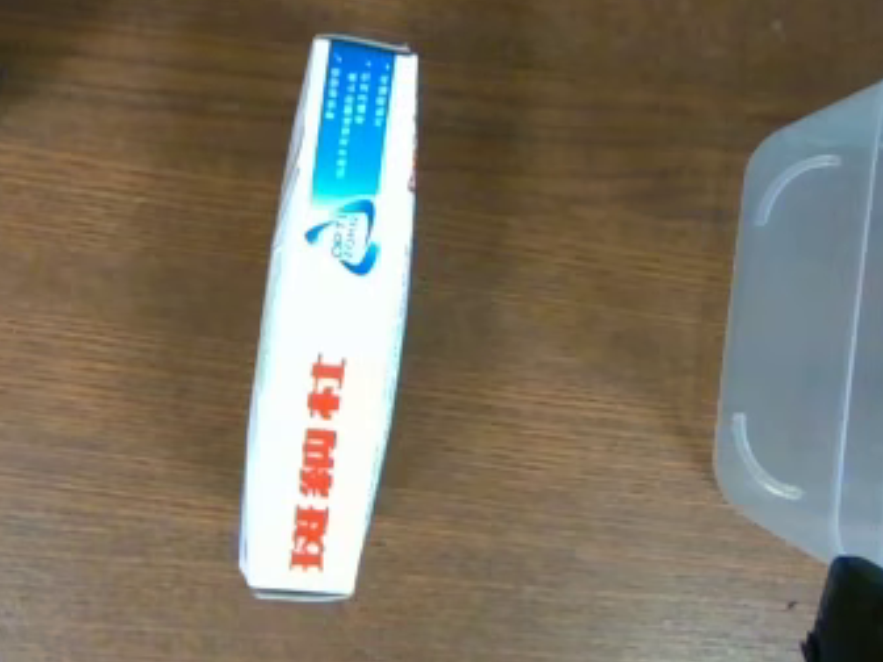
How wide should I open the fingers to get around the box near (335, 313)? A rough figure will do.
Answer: 31 mm wide.
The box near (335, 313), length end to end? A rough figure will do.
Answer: Probably 121 mm.
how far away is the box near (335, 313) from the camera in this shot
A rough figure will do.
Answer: Approximately 187 mm.
